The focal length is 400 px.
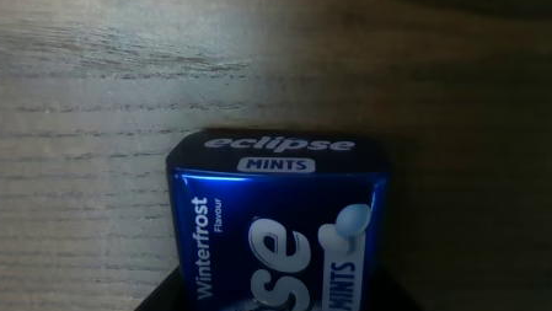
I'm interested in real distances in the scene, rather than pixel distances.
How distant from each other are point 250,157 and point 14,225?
6.6 centimetres

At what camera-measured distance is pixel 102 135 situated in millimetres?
93

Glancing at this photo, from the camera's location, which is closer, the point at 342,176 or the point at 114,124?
the point at 342,176

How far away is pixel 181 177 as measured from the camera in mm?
73

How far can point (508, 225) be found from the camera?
3.77 inches

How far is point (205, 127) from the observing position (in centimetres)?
9.1

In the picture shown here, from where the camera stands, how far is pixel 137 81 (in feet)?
0.289

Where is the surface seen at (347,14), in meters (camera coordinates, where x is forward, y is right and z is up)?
(0.081, 0.015, 0.029)

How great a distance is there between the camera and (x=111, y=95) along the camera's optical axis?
0.090 metres

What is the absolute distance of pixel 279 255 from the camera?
0.075m

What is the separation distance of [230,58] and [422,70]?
1.62 inches

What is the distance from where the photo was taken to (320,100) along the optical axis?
0.088m

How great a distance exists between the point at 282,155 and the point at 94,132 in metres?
0.045

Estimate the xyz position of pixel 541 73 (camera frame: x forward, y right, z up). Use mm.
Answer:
(83, 57, 18)

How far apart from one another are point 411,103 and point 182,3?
5.3 centimetres

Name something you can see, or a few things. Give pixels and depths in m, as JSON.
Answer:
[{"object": "held mint box", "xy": [279, 248], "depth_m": 0.074}]

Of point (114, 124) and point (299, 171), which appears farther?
point (114, 124)
